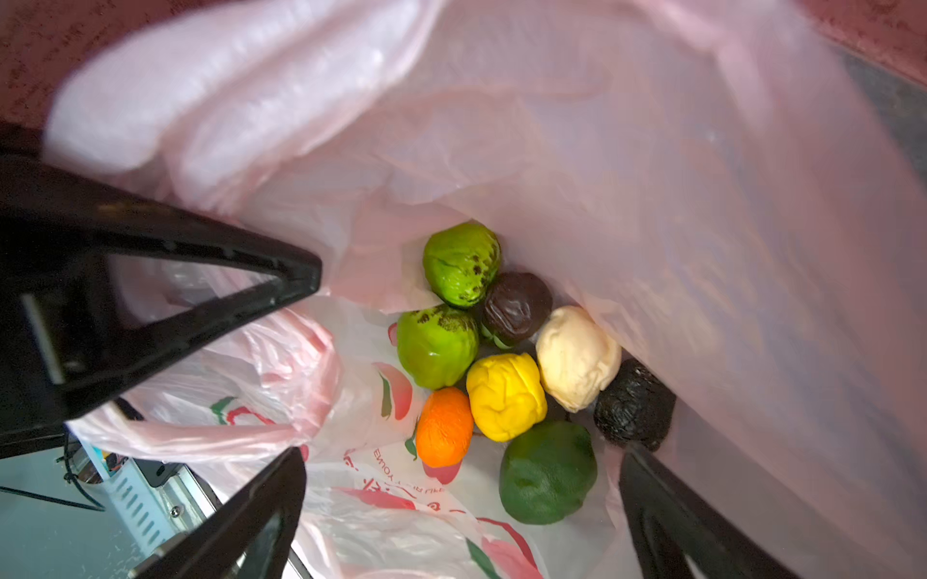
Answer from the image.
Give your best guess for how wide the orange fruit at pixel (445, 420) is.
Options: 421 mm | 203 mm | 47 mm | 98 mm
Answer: 47 mm
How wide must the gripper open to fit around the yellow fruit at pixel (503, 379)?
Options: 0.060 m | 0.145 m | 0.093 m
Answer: 0.060 m
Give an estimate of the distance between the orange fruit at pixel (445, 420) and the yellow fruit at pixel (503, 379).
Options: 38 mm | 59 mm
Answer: 59 mm
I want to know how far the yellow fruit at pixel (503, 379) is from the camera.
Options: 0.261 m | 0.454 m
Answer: 0.261 m
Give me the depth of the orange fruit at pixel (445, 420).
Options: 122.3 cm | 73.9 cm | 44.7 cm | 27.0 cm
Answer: 27.0 cm
